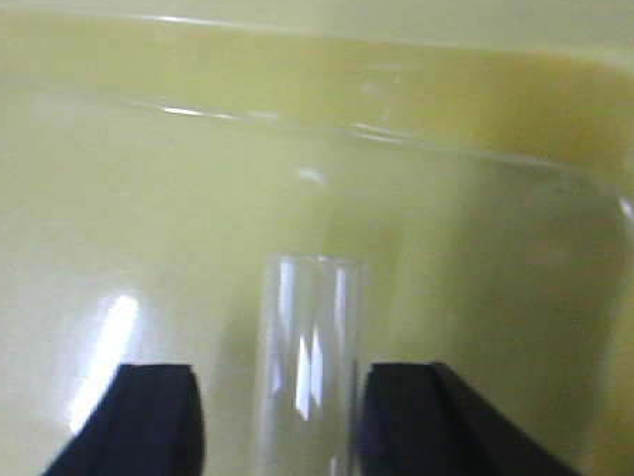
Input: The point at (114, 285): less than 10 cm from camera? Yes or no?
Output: no
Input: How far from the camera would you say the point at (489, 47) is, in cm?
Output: Maybe 12.4 cm.
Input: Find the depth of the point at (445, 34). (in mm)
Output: Around 128 mm.
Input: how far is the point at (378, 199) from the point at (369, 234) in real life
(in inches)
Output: About 0.3 in, straight-line.
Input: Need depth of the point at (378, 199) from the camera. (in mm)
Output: The point at (378, 199) sits about 160 mm away.
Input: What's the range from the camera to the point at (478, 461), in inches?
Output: Estimated at 3.2 in.
